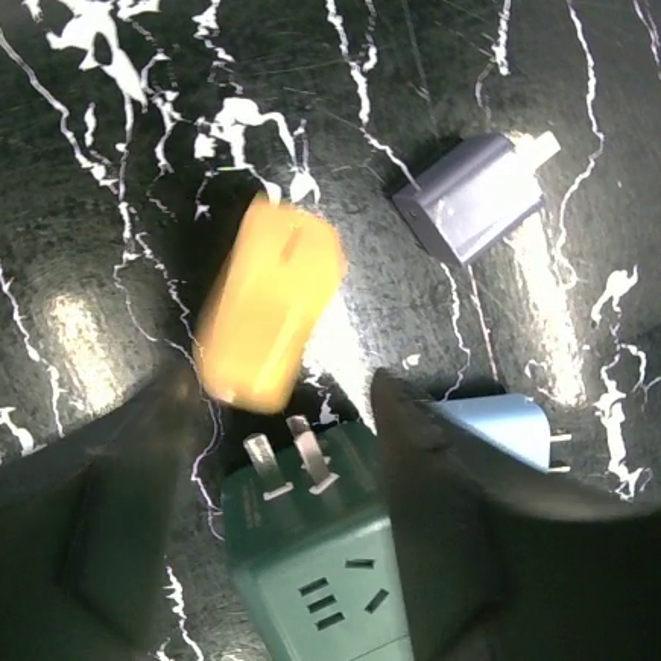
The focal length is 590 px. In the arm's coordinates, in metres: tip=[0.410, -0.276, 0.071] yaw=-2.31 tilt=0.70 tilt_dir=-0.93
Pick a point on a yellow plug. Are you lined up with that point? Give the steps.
Yellow plug: at (283, 272)
Going straight down, the gripper lands at: (272, 362)
Offset right in the image ≈ 0.003 m
Offset up in the image ≈ 0.025 m
Image right, in the arm's axes = (cos(yaw), sin(yaw)) = (cos(-2.31), sin(-2.31)) = (-0.674, -0.739)
Image up, in the arm's axes = (-sin(yaw), cos(yaw)) = (0.739, -0.674)
Move = offset right × image right + offset up × image up = 0.003 × (-0.674, -0.739) + 0.025 × (0.739, -0.674) = (0.016, -0.019) m
Goal = tip + move = (0.410, -0.276) + (0.016, -0.019) = (0.426, -0.295) m
Distance to move = √(0.016² + (-0.019)²) = 0.025 m
Lined up (within 0.02 m)? 0.025 ≥ 0.02, so no
